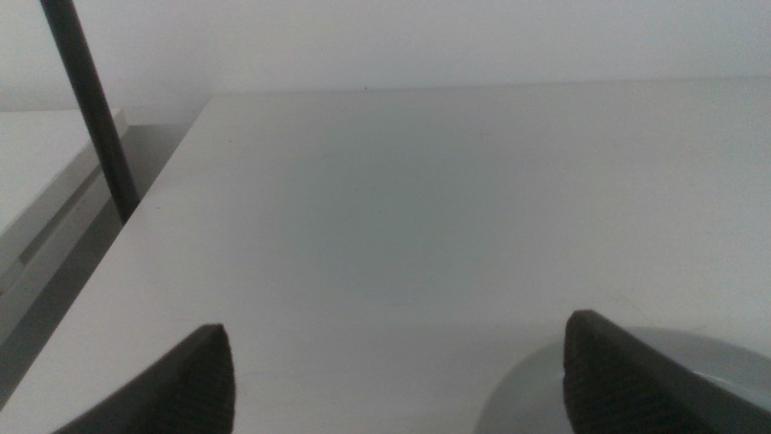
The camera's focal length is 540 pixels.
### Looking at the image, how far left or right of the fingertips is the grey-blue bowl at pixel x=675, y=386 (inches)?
My estimate is 1.5 inches right.

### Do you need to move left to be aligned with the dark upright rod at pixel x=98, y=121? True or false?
True

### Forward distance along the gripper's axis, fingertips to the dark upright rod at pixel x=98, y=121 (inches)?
Still 12.3 inches.

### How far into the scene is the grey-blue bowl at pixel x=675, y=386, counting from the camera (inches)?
3.3 inches from the camera.

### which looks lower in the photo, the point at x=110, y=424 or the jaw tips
In the photo, the point at x=110, y=424 appears lower than the jaw tips.

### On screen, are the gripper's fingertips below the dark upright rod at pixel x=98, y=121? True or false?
True.

